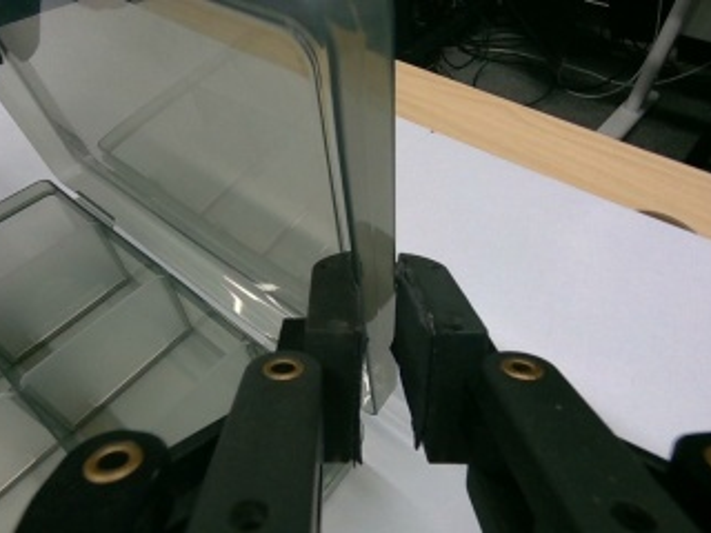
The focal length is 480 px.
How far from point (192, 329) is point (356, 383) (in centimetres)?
15.7

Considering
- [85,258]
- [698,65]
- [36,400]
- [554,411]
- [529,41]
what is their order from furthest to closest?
[529,41]
[698,65]
[85,258]
[36,400]
[554,411]

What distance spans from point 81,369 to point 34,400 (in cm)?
1.8

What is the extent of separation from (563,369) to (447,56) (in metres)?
1.689

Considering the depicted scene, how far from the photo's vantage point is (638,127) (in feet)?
4.725

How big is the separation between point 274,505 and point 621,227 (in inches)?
10.42

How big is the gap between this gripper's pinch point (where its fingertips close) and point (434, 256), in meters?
0.143

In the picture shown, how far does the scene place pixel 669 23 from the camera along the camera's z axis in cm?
126.3

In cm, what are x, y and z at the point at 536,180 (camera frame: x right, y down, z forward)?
(10.6, -5.0, 28.8)

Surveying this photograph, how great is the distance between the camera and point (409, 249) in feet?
0.835

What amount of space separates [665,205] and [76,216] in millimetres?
335

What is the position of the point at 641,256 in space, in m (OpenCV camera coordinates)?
(0.144, -0.005, 0.249)

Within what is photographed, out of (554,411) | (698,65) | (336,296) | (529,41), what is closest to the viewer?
(554,411)

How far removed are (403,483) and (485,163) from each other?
19.8cm

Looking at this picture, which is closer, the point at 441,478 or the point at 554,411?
the point at 554,411

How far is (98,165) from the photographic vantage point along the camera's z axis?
214 mm

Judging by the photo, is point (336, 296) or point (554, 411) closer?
point (554, 411)

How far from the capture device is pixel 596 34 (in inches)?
69.13

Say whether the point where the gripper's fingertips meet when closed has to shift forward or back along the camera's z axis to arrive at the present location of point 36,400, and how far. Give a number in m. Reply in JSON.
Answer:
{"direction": "forward", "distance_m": 0.050}

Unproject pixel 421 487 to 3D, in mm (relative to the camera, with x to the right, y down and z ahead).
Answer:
(24, 81, 178)

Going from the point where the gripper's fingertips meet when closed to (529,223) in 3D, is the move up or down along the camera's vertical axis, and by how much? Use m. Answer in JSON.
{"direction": "up", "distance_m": 0.030}

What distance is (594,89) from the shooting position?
5.082 ft

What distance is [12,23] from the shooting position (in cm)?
17.6

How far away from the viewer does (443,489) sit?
6.97 inches

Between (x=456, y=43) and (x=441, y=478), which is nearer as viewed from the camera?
(x=441, y=478)

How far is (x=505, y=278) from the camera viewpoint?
0.792 ft

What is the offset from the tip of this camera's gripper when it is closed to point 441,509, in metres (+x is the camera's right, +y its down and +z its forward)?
(0.026, 0.080, 0.060)
